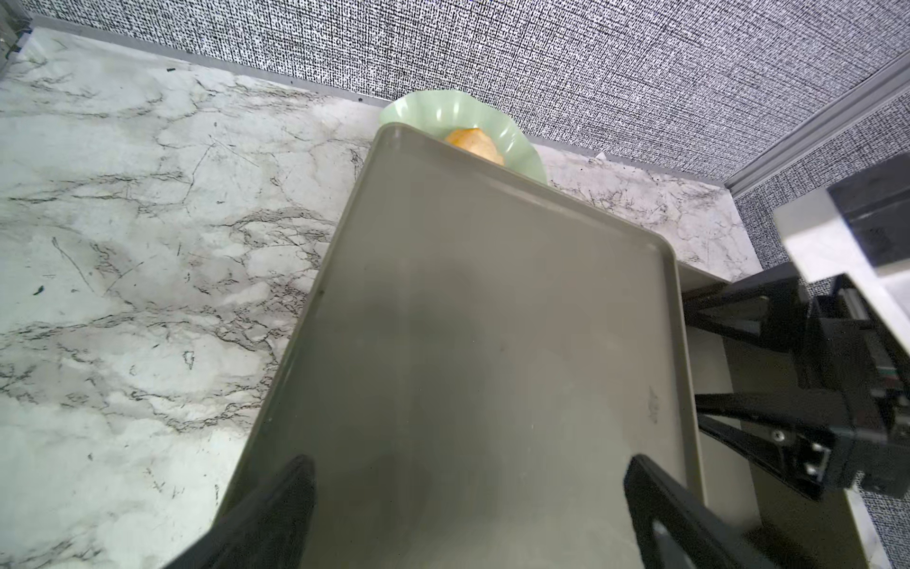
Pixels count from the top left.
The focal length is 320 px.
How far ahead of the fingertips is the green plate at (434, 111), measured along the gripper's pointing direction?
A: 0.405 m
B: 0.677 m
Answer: A: 0.405 m
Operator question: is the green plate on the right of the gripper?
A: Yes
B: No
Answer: B: No
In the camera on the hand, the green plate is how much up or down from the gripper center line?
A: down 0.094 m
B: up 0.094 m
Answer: B: up 0.094 m
